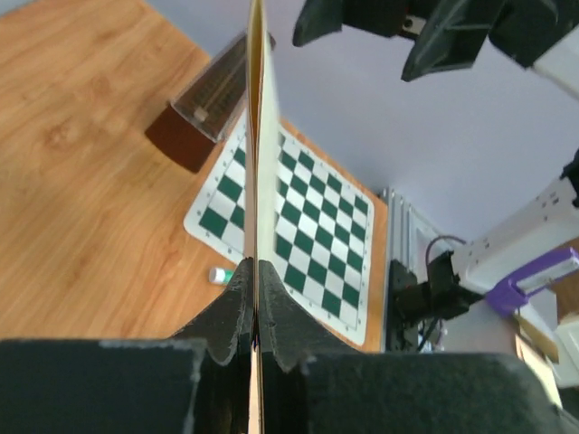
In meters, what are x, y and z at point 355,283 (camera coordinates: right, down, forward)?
(0.109, 0.112, 0.671)

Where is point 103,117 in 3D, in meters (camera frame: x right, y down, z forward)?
(-0.246, -0.132, 0.499)

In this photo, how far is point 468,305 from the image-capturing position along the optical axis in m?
0.63

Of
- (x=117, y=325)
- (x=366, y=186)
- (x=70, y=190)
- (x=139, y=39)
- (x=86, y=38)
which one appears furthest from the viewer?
(x=366, y=186)

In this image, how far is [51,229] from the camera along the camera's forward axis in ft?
1.27

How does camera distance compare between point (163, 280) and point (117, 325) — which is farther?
point (163, 280)

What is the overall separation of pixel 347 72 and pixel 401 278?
0.41 meters

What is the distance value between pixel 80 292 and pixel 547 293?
1204 mm

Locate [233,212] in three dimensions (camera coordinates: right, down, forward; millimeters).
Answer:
(-82, -6, 566)

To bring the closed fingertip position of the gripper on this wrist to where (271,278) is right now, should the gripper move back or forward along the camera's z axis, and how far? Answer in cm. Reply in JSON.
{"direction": "back", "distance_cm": 2.9}

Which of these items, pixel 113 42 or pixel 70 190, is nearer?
pixel 70 190

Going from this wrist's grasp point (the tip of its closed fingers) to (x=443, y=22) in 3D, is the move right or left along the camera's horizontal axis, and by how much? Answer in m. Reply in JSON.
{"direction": "right", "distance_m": 0.093}

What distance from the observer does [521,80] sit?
28.74 inches

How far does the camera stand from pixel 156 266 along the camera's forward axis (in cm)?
44.6

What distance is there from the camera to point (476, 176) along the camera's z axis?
0.88 m

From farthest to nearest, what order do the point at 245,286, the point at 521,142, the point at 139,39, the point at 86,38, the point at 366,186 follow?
the point at 366,186
the point at 521,142
the point at 139,39
the point at 86,38
the point at 245,286

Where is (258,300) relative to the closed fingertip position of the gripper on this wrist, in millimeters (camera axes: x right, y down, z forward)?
(5, 3, -47)

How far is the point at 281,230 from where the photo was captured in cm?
61.6

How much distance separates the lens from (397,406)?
0.03 meters

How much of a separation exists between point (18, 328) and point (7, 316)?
0.58 inches

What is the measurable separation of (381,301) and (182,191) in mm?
395

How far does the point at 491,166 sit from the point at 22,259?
85.7 cm

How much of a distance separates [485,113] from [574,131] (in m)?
0.16

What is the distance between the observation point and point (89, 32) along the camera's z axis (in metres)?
0.55

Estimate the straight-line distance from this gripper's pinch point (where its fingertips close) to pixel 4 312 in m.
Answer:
0.31

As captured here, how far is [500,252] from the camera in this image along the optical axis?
0.56m

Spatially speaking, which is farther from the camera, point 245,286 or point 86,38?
point 86,38
